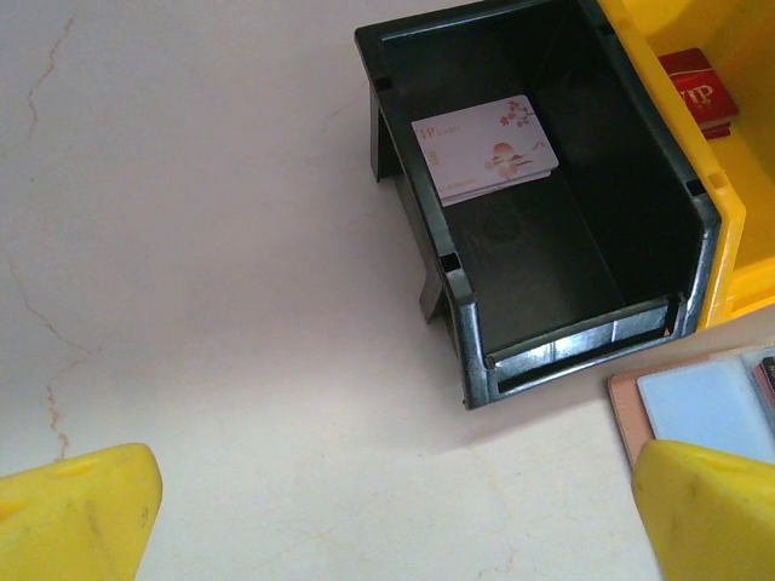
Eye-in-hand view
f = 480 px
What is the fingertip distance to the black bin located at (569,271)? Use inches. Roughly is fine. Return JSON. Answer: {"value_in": 8}
